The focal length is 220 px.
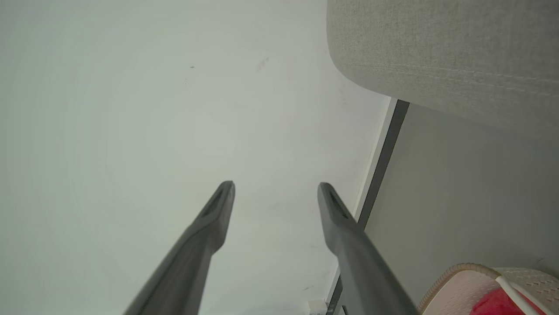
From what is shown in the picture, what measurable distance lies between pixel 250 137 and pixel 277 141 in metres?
0.077

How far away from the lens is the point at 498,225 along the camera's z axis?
1.302 ft

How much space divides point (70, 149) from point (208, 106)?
1.259 ft

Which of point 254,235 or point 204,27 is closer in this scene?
point 204,27

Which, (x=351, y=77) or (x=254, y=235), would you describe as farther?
(x=254, y=235)

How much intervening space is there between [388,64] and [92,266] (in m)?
1.050

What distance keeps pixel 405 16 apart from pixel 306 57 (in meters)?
0.365

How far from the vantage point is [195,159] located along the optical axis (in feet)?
2.000

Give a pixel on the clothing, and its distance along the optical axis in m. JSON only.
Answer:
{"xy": [497, 304], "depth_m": 0.337}

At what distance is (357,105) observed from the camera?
59.6 centimetres

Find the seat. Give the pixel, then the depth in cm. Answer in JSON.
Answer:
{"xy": [436, 53], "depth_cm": 17.0}

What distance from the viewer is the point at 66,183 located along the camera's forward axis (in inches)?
23.22

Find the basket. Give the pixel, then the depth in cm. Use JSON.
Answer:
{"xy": [458, 284], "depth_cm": 35.3}

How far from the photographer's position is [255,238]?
0.788 meters

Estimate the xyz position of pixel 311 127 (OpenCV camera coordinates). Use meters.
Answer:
(0.090, -0.135, 0.608)

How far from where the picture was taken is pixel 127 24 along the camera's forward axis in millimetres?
439

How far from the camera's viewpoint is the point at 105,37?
0.444 meters

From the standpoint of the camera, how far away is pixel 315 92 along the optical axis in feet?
1.846

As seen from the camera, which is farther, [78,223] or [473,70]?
[78,223]

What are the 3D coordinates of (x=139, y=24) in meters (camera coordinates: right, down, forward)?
(-0.297, -0.319, 0.443)
